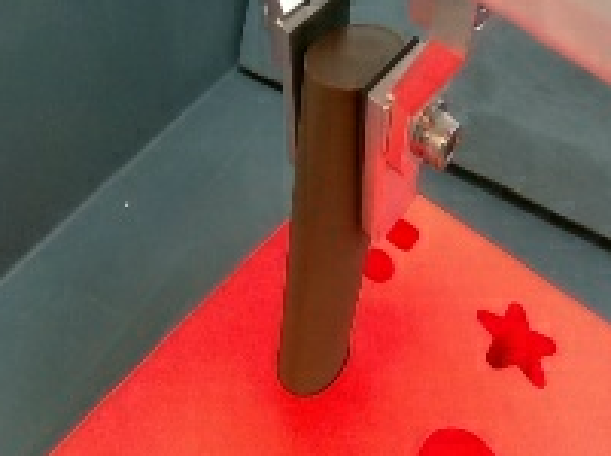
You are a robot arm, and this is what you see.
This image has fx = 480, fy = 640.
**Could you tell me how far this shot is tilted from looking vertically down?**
51°.

